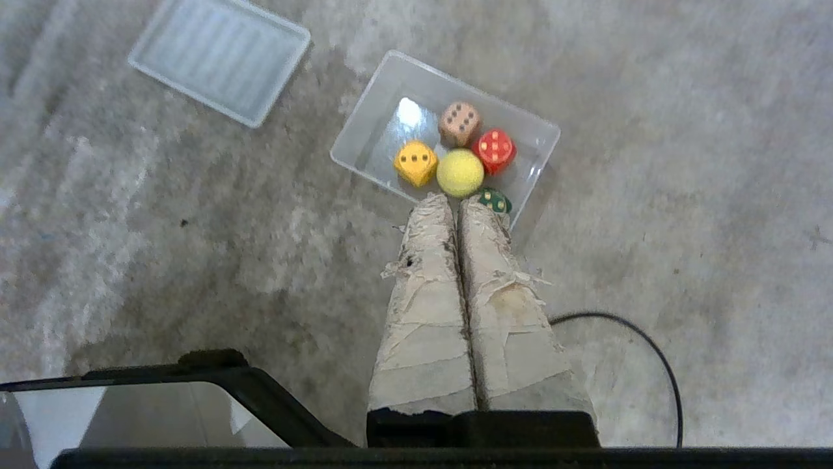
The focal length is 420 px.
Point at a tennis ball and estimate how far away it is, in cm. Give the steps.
Location: (461, 167)
Opposite edges: (444, 158), (476, 189)
Size in the image = sqrt((476 - 444)^2 + (189 - 158)^2) = 45 px
True size: about 6.1 cm
Depth = focal length * true size / size in the image = 420 * 6.1 / 45 = 56.9 cm
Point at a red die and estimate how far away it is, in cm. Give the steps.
Location: (496, 150)
Opposite edges: (484, 134), (506, 167)
Size in the image = sqrt((506 - 484)^2 + (167 - 134)^2) = 40 px
True size: about 5.4 cm
Depth = focal length * true size / size in the image = 420 * 5.4 / 40 = 56.7 cm
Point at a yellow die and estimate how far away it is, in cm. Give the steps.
Location: (414, 161)
Opposite edges: (399, 151), (432, 174)
Size in the image = sqrt((432 - 399)^2 + (174 - 151)^2) = 40 px
True size: about 5.6 cm
Depth = focal length * true size / size in the image = 420 * 5.6 / 40 = 58.8 cm
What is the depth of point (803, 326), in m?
0.56
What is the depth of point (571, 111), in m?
0.62
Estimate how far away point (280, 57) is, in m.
0.67
